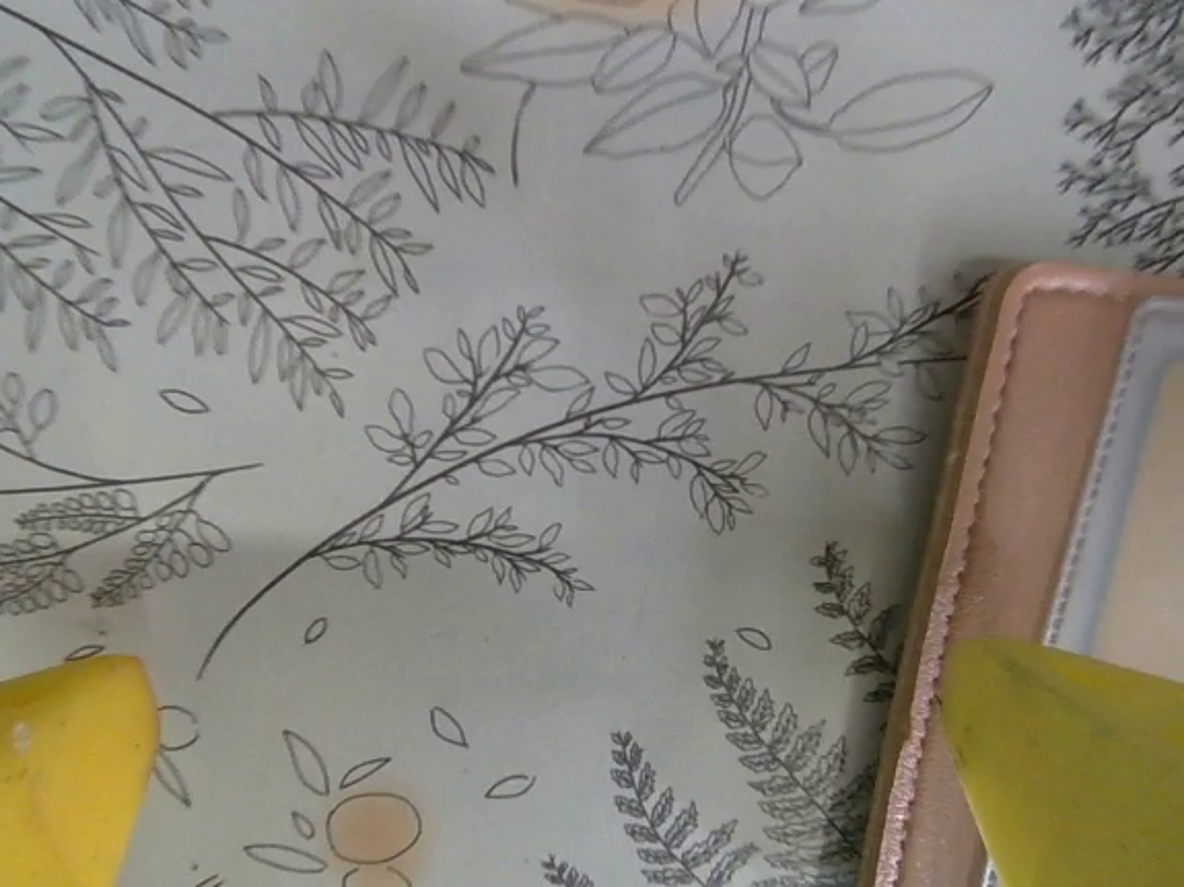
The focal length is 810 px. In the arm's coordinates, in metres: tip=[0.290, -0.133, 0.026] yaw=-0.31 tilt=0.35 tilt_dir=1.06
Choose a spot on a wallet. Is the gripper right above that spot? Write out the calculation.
Wallet: pixel (1057, 521)
Going straight down, the gripper lands at: (539, 642)
Error right in the picture ≈ 0.066 m
Error up in the picture ≈ 0.016 m
Picture right, in the arm's axes = (cos(yaw), sin(yaw)) = (cos(-0.31), sin(-0.31)) = (0.952, -0.305)
Picture up, in the arm's axes = (-sin(yaw), cos(yaw)) = (0.305, 0.952)
Move = error right × picture right + error up × picture up = 0.066 × (0.952, -0.305) + 0.016 × (0.305, 0.952) = (0.068, -0.005) m
Goal = tip + move = (0.290, -0.133) + (0.068, -0.005) = (0.358, -0.138) m
Length of the move = √(0.068² + (-0.005)²) = 0.068 m
Lined up (within 0.02 m)? 0.068 ≥ 0.02, so no
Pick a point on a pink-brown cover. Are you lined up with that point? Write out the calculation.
Pink-brown cover: pixel (1053, 322)
Going straight down, the gripper lands at: (539, 642)
Error right in the picture ≈ 0.063 m
Error up in the picture ≈ 0.041 m
Picture right, in the arm's axes = (cos(yaw), sin(yaw)) = (cos(-0.31), sin(-0.31)) = (0.952, -0.305)
Picture up, in the arm's axes = (-sin(yaw), cos(yaw)) = (0.305, 0.952)
Move = error right × picture right + error up × picture up = 0.063 × (0.952, -0.305) + 0.041 × (0.305, 0.952) = (0.072, 0.020) m
Goal = tip + move = (0.290, -0.133) + (0.072, 0.020) = (0.362, -0.113) m
Length of the move = √(0.072² + 0.020²) = 0.075 m
Lined up (within 0.02 m)? 0.075 ≥ 0.02, so no
